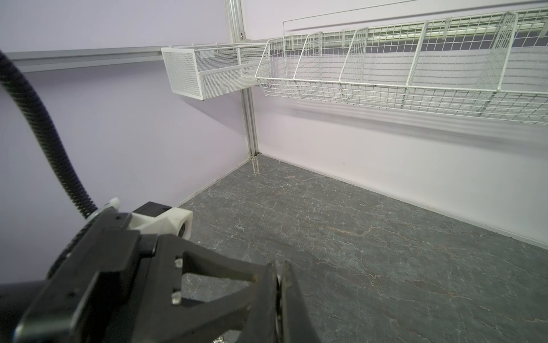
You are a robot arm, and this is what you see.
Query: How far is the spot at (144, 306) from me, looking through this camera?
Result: 3.8 in
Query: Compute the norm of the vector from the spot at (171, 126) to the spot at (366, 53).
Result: 22.0 in
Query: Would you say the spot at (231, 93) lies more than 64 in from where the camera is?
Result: Nope
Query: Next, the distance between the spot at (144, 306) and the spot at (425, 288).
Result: 17.4 in
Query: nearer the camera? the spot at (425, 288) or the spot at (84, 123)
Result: The spot at (425, 288)
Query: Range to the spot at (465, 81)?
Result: 15.3 in
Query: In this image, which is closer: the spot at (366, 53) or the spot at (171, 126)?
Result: The spot at (366, 53)
